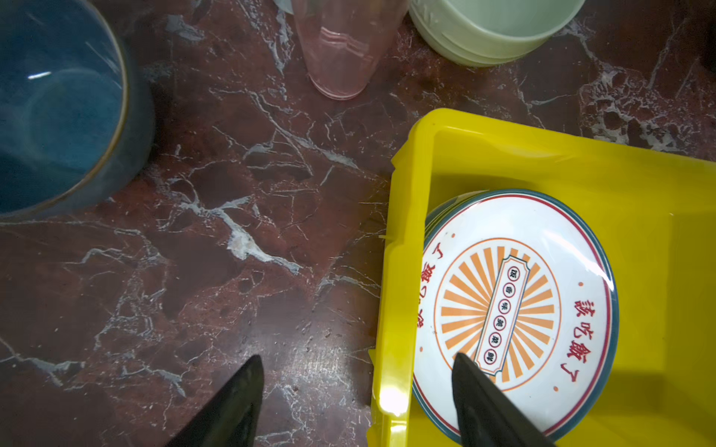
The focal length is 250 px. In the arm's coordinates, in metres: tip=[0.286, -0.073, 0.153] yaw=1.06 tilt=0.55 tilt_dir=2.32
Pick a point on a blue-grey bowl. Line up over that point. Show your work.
Blue-grey bowl: at (75, 98)
Going straight down, the gripper lands at: (327, 289)
Error right in the image ≈ -0.202 m
Error up in the image ≈ 0.149 m
Image right, in the arm's axes = (cos(yaw), sin(yaw)) = (cos(1.06), sin(1.06)) = (0.489, 0.872)
Image up, in the arm's axes = (-sin(yaw), cos(yaw)) = (-0.872, 0.489)
Move = error right · image right + error up · image up = -0.202 · (0.489, 0.872) + 0.149 · (-0.872, 0.489) = (-0.229, -0.103) m
Target = tip + move = (0.286, -0.073) + (-0.229, -0.103) = (0.057, -0.176) m
Length of the move = √((-0.229)² + (-0.103)²) = 0.251 m
Lined up before the move (within 0.02 m)? 0.251 ≥ 0.02, so no
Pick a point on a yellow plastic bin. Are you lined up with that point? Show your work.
Yellow plastic bin: at (625, 210)
Going straight down, the gripper lands at: (327, 289)
Error right in the image ≈ 0.330 m
Error up in the image ≈ 0.074 m
Image right, in the arm's axes = (cos(yaw), sin(yaw)) = (cos(1.06), sin(1.06)) = (0.489, 0.872)
Image up, in the arm's axes = (-sin(yaw), cos(yaw)) = (-0.872, 0.489)
Move = error right · image right + error up · image up = 0.330 · (0.489, 0.872) + 0.074 · (-0.872, 0.489) = (0.097, 0.324) m
Target = tip + move = (0.286, -0.073) + (0.097, 0.324) = (0.383, 0.251) m
Length of the move = √(0.097² + 0.324²) = 0.338 m
Lined up (within 0.02 m)? 0.338 ≥ 0.02, so no
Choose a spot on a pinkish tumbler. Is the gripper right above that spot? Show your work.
Pinkish tumbler: at (346, 30)
Going straight down, the gripper lands at: (327, 289)
Error right in the image ≈ 0.003 m
Error up in the image ≈ 0.156 m
Image right, in the arm's axes = (cos(yaw), sin(yaw)) = (cos(1.06), sin(1.06)) = (0.489, 0.872)
Image up, in the arm's axes = (-sin(yaw), cos(yaw)) = (-0.872, 0.489)
Move = error right · image right + error up · image up = 0.003 · (0.489, 0.872) + 0.156 · (-0.872, 0.489) = (-0.135, 0.079) m
Target = tip + move = (0.286, -0.073) + (-0.135, 0.079) = (0.151, 0.006) m
Length of the move = √((-0.135)² + 0.079²) = 0.156 m
Lined up (within 0.02 m)? 0.156 ≥ 0.02, so no
